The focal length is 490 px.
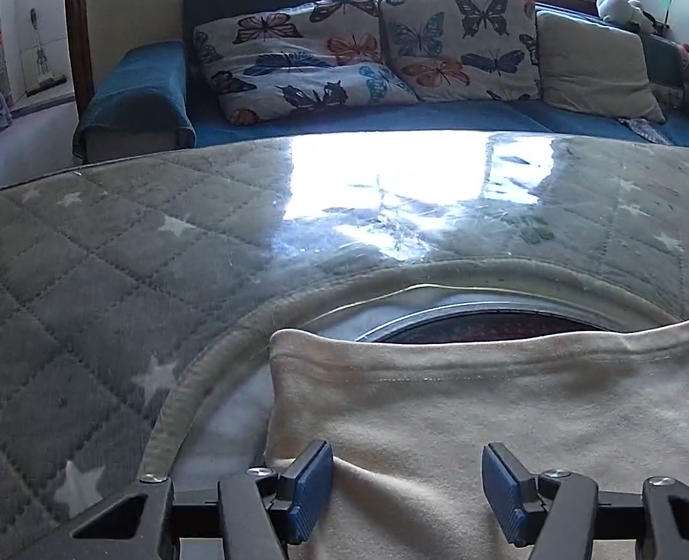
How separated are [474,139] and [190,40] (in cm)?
135.3

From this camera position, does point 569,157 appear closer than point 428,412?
No

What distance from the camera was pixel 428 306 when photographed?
0.764ft

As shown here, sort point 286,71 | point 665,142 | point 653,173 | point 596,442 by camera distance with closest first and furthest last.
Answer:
point 596,442, point 653,173, point 286,71, point 665,142

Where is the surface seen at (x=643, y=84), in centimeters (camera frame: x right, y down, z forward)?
(126.3, -90.8, 170.0)

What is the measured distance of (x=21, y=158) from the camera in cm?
202.6

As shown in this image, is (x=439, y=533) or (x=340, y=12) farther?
(x=340, y=12)

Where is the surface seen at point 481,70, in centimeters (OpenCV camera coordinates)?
(47.0, -77.0, 158.5)

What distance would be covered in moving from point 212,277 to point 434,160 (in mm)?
202

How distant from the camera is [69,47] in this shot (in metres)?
1.407

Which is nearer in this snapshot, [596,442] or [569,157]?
[596,442]

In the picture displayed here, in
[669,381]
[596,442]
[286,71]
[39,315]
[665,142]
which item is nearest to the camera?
[596,442]

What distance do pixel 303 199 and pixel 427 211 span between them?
0.080 meters

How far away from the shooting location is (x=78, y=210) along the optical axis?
0.992 ft

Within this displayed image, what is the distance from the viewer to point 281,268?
25.2 cm

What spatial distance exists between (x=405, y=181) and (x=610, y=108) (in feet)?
5.758

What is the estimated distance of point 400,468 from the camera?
162mm

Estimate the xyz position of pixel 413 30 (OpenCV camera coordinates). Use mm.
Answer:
(211, -871, 1510)

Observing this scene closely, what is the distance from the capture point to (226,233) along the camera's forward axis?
0.277 m

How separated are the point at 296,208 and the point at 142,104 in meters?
0.805

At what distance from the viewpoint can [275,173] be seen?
0.338 meters

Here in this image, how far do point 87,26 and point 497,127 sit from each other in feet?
4.789

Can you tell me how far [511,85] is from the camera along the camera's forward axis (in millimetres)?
1617
